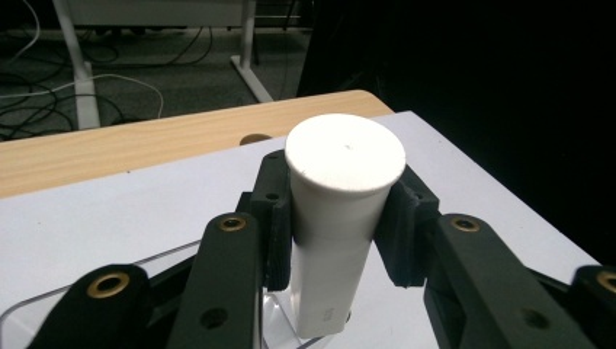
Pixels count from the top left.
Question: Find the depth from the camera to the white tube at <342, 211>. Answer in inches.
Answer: It's roughly 3.3 in from the lens.

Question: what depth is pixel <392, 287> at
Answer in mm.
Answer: Looks like 270 mm.

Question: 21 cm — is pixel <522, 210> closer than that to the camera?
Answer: Nope

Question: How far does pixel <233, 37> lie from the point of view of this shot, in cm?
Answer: Roughly 203.4 cm.

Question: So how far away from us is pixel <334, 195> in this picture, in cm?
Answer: Somewhere near 7.9 cm.

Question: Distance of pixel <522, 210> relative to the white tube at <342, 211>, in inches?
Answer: Estimated: 15.2 in.

